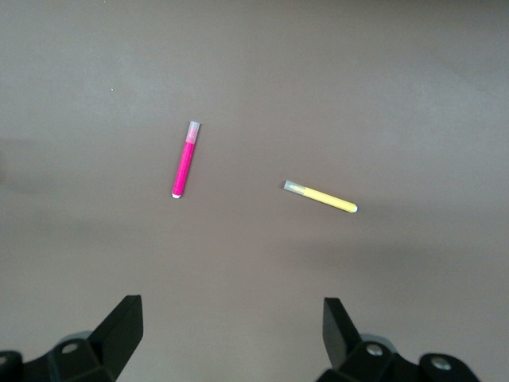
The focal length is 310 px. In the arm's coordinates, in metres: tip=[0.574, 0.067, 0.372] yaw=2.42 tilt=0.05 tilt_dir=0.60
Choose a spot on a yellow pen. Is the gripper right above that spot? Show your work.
Yellow pen: at (290, 186)
Where the gripper would land: (250, 191)
Error right in the image ≈ 0.069 m
Error up in the image ≈ 0.008 m
Image right, in the arm's axes = (cos(yaw), sin(yaw)) = (cos(2.42), sin(2.42)) = (-0.751, 0.661)
Image up, in the arm's axes = (-sin(yaw), cos(yaw)) = (-0.661, -0.751)
Move = error right · image right + error up · image up = 0.069 · (-0.751, 0.661) + 0.008 · (-0.661, -0.751) = (-0.057, 0.040) m
New position = tip + move = (0.574, 0.067) + (-0.057, 0.040) = (0.517, 0.107) m
Distance to move = √((-0.057)² + 0.040²) = 0.070 m
Lined up (within 0.02 m)? 0.070 ≥ 0.02, so no
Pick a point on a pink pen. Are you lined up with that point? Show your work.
Pink pen: at (188, 149)
Where the gripper would land: (250, 191)
Error right in the image ≈ -0.103 m
Error up in the image ≈ 0.075 m
Image right, in the arm's axes = (cos(yaw), sin(yaw)) = (cos(2.42), sin(2.42)) = (-0.751, 0.661)
Image up, in the arm's axes = (-sin(yaw), cos(yaw)) = (-0.661, -0.751)
Move = error right · image right + error up · image up = -0.103 · (-0.751, 0.661) + 0.075 · (-0.661, -0.751) = (0.028, -0.124) m
New position = tip + move = (0.574, 0.067) + (0.028, -0.124) = (0.602, -0.057) m
Distance to move = √(0.028² + (-0.124)²) = 0.127 m
Lined up (within 0.02 m)? 0.127 ≥ 0.02, so no
